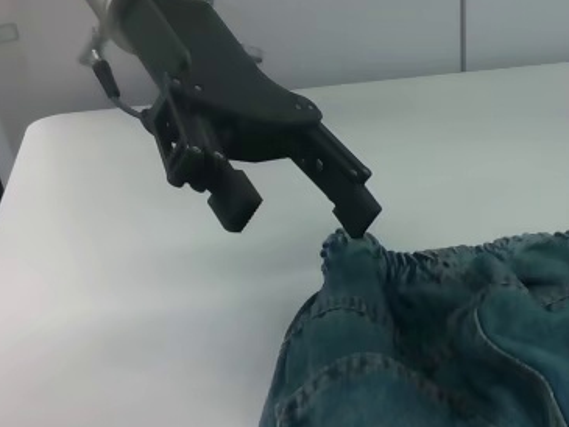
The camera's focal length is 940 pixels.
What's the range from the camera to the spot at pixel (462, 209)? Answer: About 60 cm from the camera.
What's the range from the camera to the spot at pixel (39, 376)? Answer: About 48 cm from the camera.
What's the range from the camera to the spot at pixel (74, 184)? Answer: About 69 cm from the camera.
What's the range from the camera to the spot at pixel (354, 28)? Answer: About 81 cm from the camera.
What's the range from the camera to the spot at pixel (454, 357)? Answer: About 43 cm from the camera.
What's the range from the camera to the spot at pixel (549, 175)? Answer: About 63 cm from the camera.
